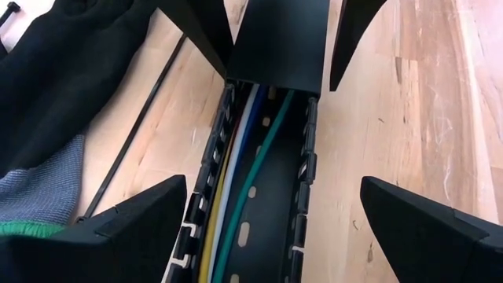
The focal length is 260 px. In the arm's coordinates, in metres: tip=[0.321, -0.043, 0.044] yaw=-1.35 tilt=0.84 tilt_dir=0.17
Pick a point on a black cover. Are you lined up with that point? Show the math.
Black cover: at (274, 47)
Where the gripper would land, going straight down: (267, 212)
Gap right in the image: about 0.001 m
Gap up in the image: about 0.078 m
Image right, in the arm's axes = (cos(yaw), sin(yaw)) = (cos(-1.35), sin(-1.35)) = (0.219, -0.976)
Image up, in the arm's axes = (-sin(yaw), cos(yaw)) = (0.976, 0.219)
Move = gap right * image right + gap up * image up = 0.001 * (0.219, -0.976) + 0.078 * (0.976, 0.219) = (0.076, 0.016) m
Goal = tip + move = (0.321, -0.043) + (0.076, 0.016) = (0.397, -0.027) m
Length of the move = sqrt(0.076^2 + 0.016^2) = 0.078 m
Lined up (within 0.02 m)? 0.078 >= 0.02, so no
